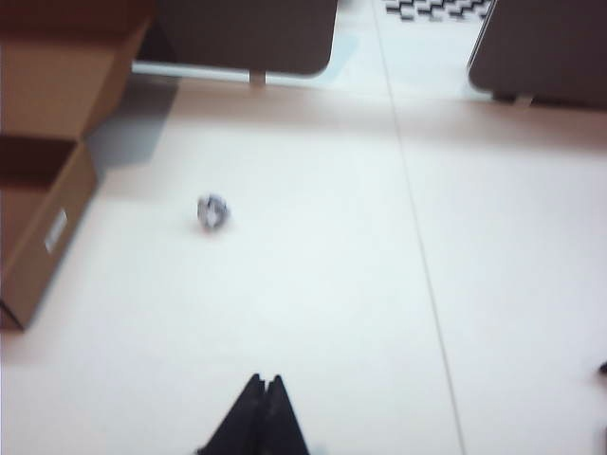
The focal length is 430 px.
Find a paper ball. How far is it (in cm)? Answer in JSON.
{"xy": [211, 211], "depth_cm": 43.6}
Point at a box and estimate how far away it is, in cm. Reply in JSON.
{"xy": [44, 237], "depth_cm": 37.1}
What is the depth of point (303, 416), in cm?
33.7
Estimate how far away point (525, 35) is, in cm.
57.7
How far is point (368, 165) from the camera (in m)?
0.543
